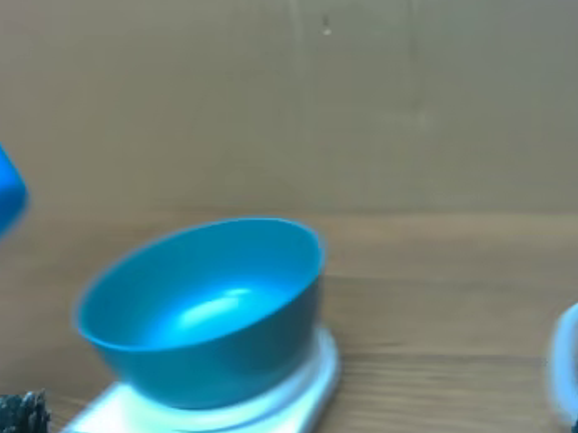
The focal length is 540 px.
How far off is pixel (483, 129) from whoever took this picture in inches?
22.7
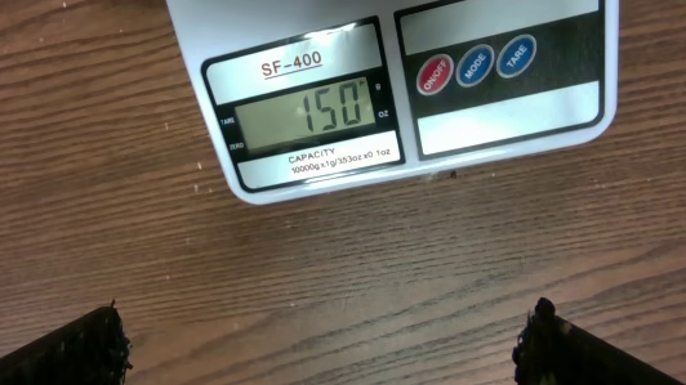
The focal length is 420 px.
How far off is pixel (591, 155) from whoever took this picture in inches?
6.9
